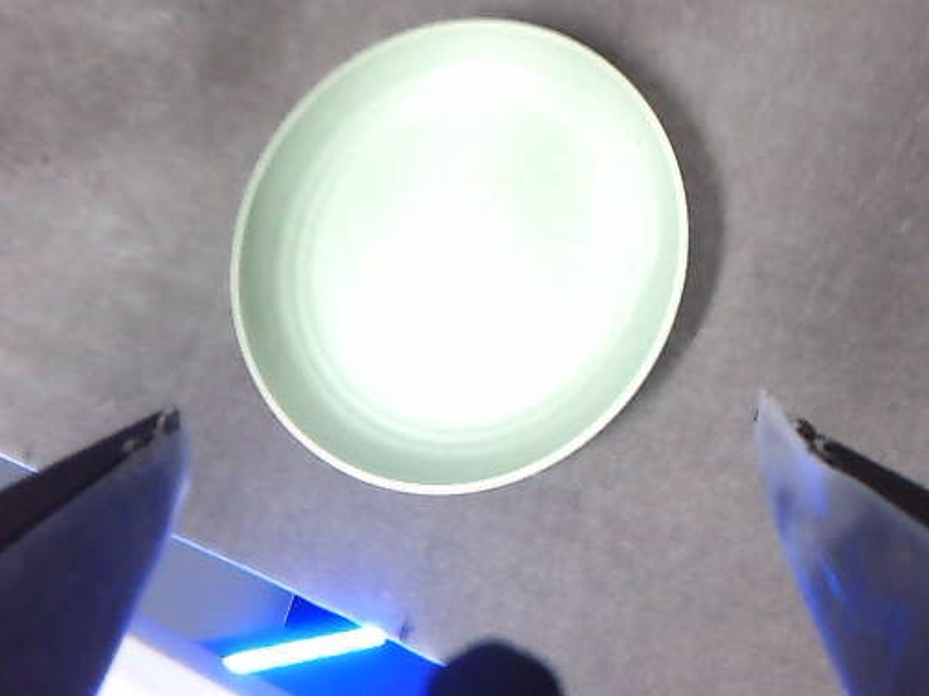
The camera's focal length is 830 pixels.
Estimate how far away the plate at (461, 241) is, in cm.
34.6
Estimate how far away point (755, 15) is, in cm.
34.0
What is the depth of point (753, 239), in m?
0.322
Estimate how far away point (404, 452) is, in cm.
34.0
